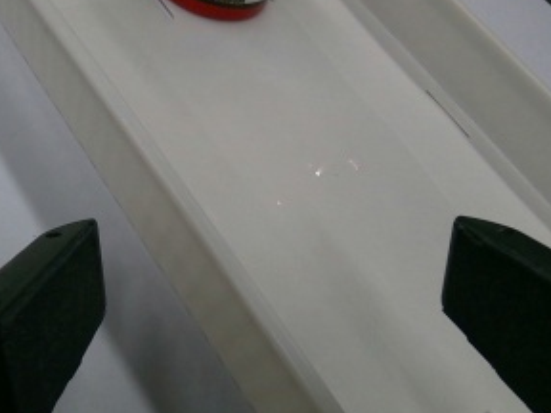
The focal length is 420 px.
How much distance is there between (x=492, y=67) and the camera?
0.740ft

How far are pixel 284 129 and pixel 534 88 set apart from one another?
0.428 feet

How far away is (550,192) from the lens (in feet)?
0.758

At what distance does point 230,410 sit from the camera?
12.1 cm

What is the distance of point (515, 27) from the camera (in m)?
0.332

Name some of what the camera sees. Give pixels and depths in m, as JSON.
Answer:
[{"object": "tray", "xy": [150, 199], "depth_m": 0.111}]

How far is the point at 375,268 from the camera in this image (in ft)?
0.558

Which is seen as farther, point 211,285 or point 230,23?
point 230,23

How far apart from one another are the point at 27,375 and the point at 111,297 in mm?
63

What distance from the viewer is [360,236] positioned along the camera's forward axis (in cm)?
17.4

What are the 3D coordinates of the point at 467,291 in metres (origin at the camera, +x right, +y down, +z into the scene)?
(0.041, 0.018, 0.093)

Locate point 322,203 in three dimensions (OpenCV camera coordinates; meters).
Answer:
(0.019, -0.001, 0.173)

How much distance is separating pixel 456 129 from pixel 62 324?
0.752 feet

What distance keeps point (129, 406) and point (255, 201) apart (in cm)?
8.2

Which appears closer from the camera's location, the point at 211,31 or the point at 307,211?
the point at 307,211

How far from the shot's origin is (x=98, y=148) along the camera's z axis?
4.89 inches

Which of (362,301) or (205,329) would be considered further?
(362,301)

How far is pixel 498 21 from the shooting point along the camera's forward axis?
1.066 feet
